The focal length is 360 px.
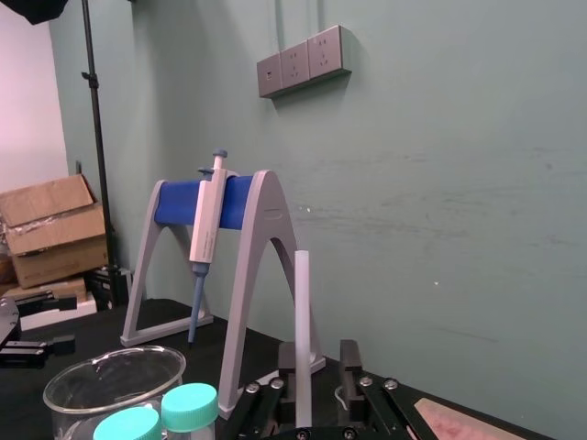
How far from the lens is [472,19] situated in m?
0.58

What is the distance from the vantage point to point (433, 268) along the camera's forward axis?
676 millimetres

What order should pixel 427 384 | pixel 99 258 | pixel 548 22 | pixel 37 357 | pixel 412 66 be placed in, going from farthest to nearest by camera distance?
pixel 99 258
pixel 427 384
pixel 412 66
pixel 548 22
pixel 37 357

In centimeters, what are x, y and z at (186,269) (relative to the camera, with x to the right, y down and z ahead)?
(-42.6, 17.0, 139.2)

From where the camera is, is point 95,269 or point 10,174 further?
point 10,174

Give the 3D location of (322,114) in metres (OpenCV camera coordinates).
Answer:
(0.057, -0.253, 0.818)

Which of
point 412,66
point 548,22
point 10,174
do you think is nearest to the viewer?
point 548,22

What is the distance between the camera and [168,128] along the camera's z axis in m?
1.33

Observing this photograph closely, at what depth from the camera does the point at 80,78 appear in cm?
201.6

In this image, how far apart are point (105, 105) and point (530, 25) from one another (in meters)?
1.79

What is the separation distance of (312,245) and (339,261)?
0.09 metres

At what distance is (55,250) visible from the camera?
1641mm

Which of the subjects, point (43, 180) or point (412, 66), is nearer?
point (412, 66)

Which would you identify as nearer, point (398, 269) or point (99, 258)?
point (398, 269)

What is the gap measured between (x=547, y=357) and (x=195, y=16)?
1.25 meters

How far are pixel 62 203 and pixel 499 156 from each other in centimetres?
176.7

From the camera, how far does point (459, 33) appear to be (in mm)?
596

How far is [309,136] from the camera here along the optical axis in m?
0.85

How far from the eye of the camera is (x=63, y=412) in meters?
0.22

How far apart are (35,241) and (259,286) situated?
1160mm

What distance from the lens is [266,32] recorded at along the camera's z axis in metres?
0.91

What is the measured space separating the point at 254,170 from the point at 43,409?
2.339ft

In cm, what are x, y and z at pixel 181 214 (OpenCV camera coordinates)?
(-17.8, -1.8, 55.4)
